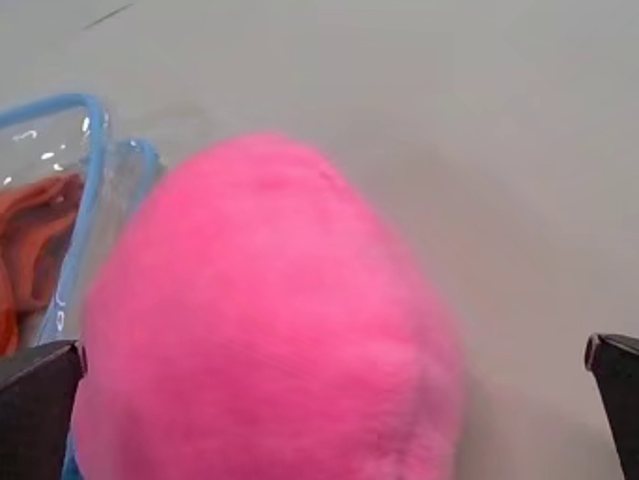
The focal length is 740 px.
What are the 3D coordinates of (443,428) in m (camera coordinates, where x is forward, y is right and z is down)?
(0.098, 0.017, 0.025)

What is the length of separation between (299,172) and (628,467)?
0.218 ft

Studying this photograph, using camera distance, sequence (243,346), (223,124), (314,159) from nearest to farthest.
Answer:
(243,346) < (314,159) < (223,124)

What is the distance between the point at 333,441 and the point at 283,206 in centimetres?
4.0

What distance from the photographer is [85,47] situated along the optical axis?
0.34 meters

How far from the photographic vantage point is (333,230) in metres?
0.11

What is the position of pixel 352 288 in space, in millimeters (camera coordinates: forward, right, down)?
(99, 4, 7)

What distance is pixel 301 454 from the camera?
0.09 meters

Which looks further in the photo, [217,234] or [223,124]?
[223,124]

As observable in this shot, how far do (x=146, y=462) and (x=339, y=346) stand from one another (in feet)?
0.11

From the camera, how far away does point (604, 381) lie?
9.2 cm

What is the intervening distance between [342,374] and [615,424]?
3.5 cm

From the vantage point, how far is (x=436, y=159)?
0.18m

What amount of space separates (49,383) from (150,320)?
2.4 centimetres

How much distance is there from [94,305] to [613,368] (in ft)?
0.27

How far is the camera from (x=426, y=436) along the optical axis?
9.3 centimetres

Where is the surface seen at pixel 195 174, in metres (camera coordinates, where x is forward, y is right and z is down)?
(0.127, -0.021, -0.011)

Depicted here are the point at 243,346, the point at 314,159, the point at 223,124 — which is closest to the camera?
the point at 243,346

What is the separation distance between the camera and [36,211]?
22.8cm

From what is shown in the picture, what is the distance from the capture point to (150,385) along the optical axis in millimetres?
102

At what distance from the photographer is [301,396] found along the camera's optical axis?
0.09 m

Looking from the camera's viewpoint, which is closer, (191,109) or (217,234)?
(217,234)

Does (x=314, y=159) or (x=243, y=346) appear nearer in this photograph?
(x=243, y=346)
